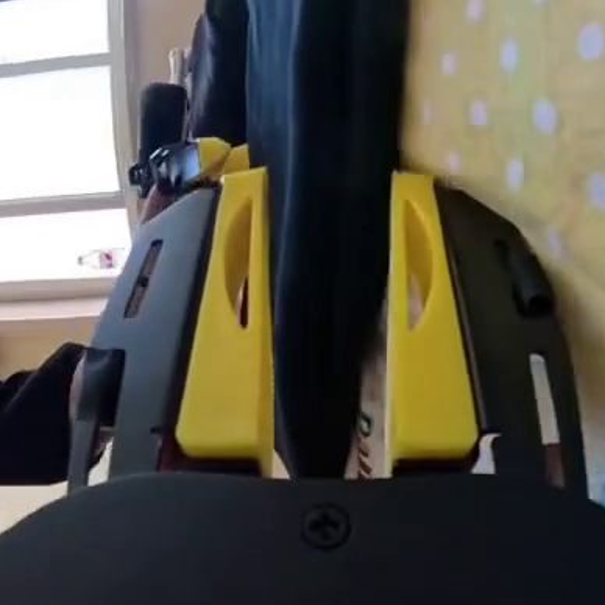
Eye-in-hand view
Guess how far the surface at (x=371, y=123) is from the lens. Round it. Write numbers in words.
twelve centimetres
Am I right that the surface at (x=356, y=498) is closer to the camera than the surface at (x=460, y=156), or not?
yep
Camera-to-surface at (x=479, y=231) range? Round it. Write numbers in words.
nine centimetres
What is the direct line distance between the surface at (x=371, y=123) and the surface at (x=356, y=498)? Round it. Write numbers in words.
ten centimetres
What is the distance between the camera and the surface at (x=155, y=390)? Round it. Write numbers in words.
seven centimetres
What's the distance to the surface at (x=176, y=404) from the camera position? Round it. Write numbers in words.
seven centimetres
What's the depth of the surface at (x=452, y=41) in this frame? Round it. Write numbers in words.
nine centimetres
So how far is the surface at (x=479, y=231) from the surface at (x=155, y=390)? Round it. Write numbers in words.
seven centimetres
